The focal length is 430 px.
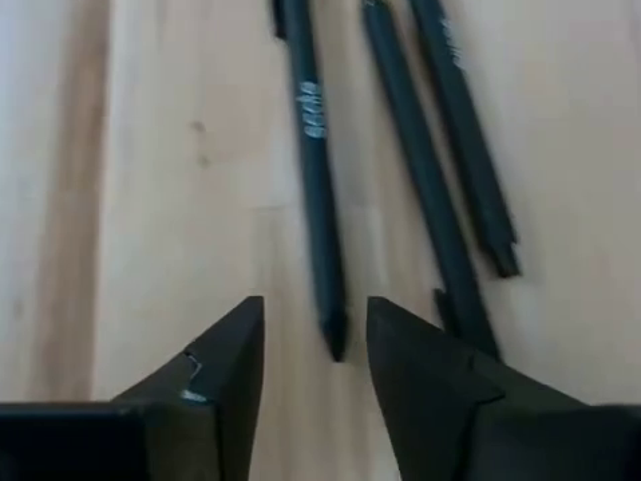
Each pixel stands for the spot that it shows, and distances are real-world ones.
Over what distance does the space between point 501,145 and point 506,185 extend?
0.043 ft

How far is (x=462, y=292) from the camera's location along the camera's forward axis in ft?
0.414

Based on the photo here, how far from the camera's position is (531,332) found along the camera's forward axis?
0.430 ft

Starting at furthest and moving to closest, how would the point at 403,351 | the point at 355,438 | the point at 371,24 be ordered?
1. the point at 371,24
2. the point at 355,438
3. the point at 403,351

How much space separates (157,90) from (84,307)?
0.073 m

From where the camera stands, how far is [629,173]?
14.3cm

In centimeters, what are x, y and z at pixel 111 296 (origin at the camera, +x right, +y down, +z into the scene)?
(-6.3, 1.7, 12.5)

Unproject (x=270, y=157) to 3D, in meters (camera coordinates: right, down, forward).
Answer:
(-0.016, -0.026, 0.136)

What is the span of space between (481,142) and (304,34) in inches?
2.59

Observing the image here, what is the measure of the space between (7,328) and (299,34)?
0.129m

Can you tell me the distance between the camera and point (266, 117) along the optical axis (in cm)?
13.9

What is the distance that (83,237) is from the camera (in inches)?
5.01

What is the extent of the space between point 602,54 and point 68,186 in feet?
0.586

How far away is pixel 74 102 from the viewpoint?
13.5 centimetres

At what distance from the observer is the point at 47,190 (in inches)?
5.09

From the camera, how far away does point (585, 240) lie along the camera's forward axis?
0.137m

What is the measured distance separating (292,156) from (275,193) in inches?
0.53

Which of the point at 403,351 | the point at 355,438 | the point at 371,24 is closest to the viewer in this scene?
the point at 403,351

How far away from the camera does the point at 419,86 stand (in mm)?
144

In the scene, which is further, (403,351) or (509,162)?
(509,162)

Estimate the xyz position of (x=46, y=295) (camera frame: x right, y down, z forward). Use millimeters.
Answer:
(-83, 17, 123)

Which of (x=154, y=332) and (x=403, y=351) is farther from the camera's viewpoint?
(x=154, y=332)
